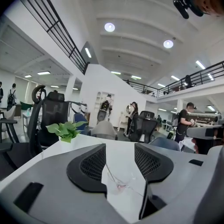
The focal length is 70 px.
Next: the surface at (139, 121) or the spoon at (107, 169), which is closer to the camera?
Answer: Pretty sure it's the spoon at (107, 169).
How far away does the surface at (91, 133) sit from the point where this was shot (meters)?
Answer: Its depth is about 1.122 meters.
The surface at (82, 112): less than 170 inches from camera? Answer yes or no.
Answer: Yes
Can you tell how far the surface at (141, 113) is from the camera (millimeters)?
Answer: The camera is 1285 millimeters from the surface at (141, 113).
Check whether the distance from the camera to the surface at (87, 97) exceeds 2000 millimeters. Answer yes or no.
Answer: Yes
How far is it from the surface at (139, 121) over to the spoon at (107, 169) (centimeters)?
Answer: About 116.0 centimeters.
